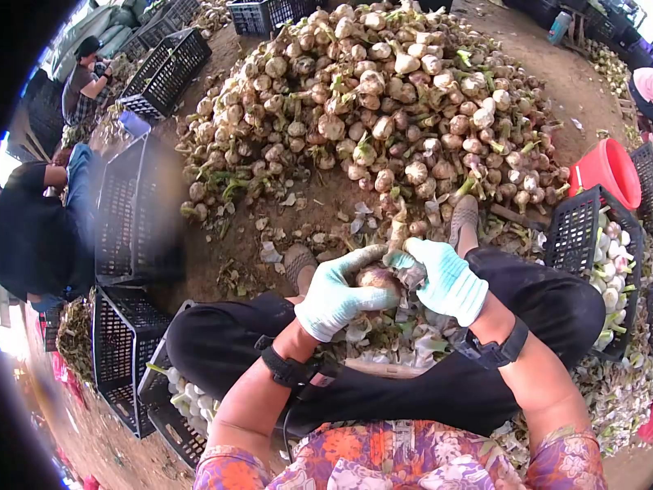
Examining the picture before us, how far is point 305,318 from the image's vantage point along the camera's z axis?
0.258 m

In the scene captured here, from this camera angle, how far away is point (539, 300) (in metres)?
0.291

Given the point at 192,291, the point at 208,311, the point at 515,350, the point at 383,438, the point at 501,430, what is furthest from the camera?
the point at 192,291

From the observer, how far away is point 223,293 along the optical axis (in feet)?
2.284

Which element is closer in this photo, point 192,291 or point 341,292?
point 341,292

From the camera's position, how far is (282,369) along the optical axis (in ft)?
0.827

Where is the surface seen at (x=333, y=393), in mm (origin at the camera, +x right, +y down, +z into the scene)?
(2, 224, 334)

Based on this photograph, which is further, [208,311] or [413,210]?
[413,210]

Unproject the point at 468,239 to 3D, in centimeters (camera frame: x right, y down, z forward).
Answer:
(33.4, -1.6, 52.8)

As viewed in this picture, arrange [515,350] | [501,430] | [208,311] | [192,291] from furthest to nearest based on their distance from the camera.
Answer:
[192,291], [501,430], [208,311], [515,350]

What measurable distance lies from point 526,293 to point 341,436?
1.210 ft

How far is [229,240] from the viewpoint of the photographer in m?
0.714

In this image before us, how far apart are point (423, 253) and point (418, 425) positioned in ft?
0.702

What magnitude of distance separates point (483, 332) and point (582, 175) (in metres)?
0.770

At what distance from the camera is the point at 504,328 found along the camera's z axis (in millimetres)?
198

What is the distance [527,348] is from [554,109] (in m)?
1.130

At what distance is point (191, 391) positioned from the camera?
19.10 inches

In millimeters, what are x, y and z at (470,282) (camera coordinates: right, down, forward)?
(141, 37, 217)

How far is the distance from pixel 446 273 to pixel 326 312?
0.127m

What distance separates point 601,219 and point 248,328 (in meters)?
0.889

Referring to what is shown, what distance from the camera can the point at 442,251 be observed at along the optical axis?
0.233 meters

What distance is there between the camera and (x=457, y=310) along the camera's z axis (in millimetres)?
220

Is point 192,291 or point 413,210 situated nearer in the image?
point 413,210
